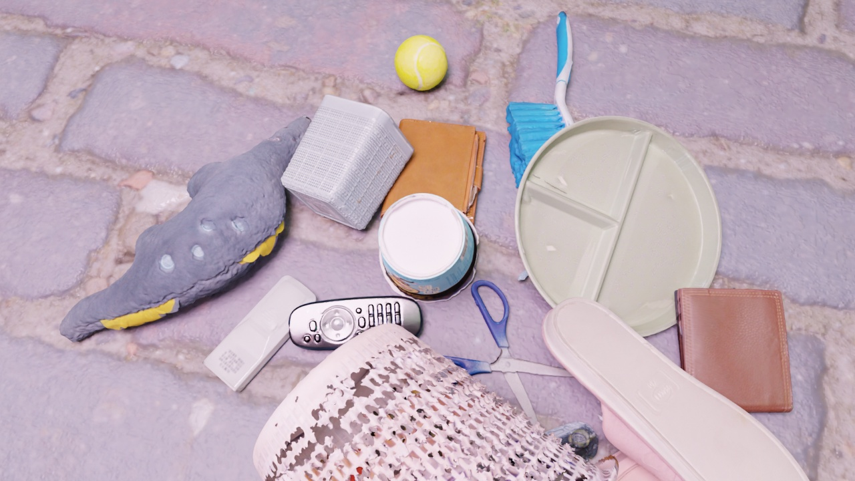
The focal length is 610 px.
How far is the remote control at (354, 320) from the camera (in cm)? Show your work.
Edge pixels: (288, 330), (421, 313)
Real size across the line of sight ≈ 13.8 cm
Apparent size = √((421 − 288)² + (330 − 313)²) = 134 px
Distance = focal length × real size / apparent size = 610 × 13.8 / 134 = 62.8 cm
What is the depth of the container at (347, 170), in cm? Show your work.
Edge pixels: (378, 107), (320, 215)
Real size across the line of sight ≈ 13.3 cm
Apparent size = √((378 − 320)² + (215 − 107)²) = 123 px
Distance = focal length × real size / apparent size = 610 × 13.3 / 123 = 66.0 cm
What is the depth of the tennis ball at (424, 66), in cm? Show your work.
Edge pixels: (420, 34), (420, 91)
Real size across the line of sight ≈ 7.0 cm
Apparent size = 91 − 34 = 57 px
Distance = focal length × real size / apparent size = 610 × 7.0 / 57 = 74.9 cm
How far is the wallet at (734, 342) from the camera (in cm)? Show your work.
Edge pixels: (749, 289), (749, 412)
Real size across the line of sight ≈ 12.1 cm
Apparent size = 412 − 289 = 123 px
Distance = focal length × real size / apparent size = 610 × 12.1 / 123 = 60.0 cm
